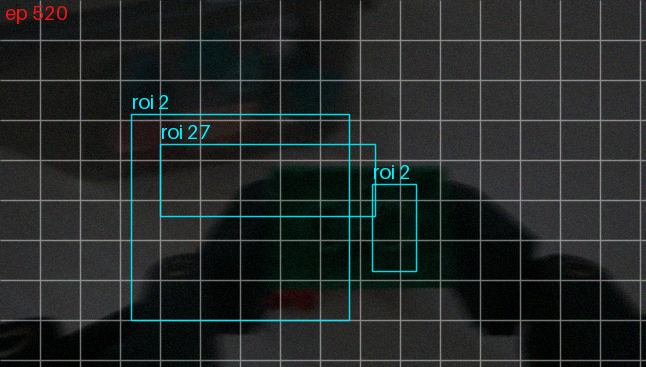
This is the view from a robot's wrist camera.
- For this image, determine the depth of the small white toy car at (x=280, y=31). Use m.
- ~0.136 meters
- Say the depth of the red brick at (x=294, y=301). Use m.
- ~0.176 meters
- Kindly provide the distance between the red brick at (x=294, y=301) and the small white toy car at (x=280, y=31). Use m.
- ~0.127 meters
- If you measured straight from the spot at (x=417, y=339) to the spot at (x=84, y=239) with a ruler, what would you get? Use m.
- ~0.214 meters
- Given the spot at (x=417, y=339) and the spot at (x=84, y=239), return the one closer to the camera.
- the spot at (x=417, y=339)
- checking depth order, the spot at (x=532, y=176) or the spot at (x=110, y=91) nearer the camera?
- the spot at (x=110, y=91)
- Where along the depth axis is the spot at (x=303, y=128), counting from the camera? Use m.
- ~0.218 meters
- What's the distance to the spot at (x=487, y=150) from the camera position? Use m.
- ~0.230 meters
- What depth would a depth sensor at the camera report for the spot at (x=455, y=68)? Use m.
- ~0.262 meters
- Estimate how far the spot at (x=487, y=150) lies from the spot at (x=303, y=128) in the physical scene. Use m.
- ~0.126 meters
